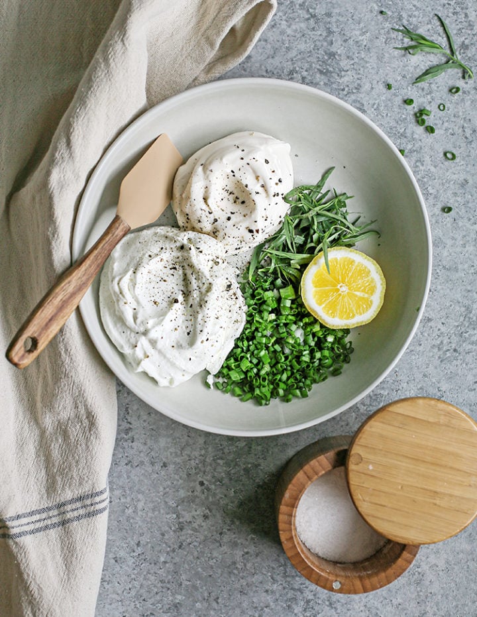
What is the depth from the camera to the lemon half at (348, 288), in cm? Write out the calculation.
Opposite edges: (300, 288), (385, 288)
True size across the view ≈ 6.1 cm
Apparent size = 385 − 300 = 85 px
Focal length ≈ 900 px
Distance = focal length × true size / apparent size = 900 × 6.1 / 85 = 64.6 cm
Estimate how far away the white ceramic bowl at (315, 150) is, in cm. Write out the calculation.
Opposite edges: (72, 255), (433, 255)
True size across the view ≈ 26.3 cm
Apparent size = 433 − 72 = 361 px
Distance = focal length × true size / apparent size = 900 × 26.3 / 361 = 65.6 cm
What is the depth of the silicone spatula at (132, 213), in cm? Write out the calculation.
Opposite edges: (175, 146), (22, 368)
True size across the view ≈ 18.4 cm
Apparent size = √((175 − 22)² + (368 − 146)²) = 270 px
Distance = focal length × true size / apparent size = 900 × 18.4 / 270 = 61.3 cm
